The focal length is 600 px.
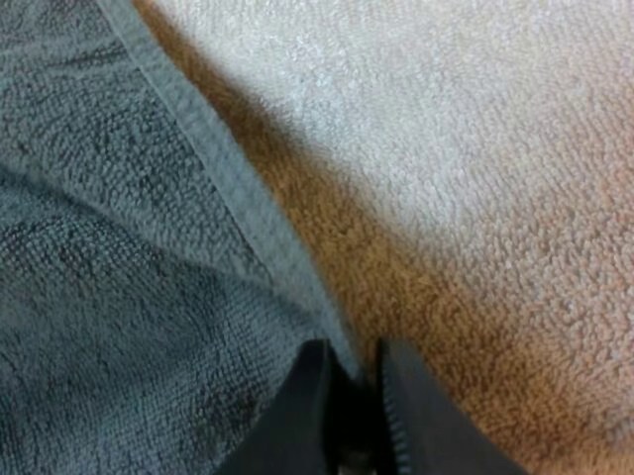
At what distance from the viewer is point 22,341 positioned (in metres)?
0.14

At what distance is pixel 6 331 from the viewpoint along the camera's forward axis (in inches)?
5.39

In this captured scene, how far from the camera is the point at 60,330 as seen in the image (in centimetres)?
13.5

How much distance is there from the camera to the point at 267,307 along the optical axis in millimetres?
132

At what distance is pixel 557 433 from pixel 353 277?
0.182 feet

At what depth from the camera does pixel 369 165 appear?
15.1cm

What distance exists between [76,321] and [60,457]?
29mm

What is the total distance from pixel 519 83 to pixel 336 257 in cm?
6.2

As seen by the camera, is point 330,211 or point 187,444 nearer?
point 187,444

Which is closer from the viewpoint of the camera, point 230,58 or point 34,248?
point 34,248

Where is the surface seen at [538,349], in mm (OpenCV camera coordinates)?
(47, 23, 133)

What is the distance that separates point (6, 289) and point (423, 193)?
0.325 ft

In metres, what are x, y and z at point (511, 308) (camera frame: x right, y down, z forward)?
(0.042, 0.014, 0.136)

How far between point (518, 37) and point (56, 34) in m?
0.12

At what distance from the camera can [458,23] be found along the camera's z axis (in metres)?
0.16

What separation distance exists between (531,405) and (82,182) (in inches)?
4.52

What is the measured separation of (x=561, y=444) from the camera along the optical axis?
0.13 m

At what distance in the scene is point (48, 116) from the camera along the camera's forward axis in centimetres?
15.1

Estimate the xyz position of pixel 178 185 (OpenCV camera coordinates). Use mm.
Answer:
(-35, -15, 144)

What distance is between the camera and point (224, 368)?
131mm
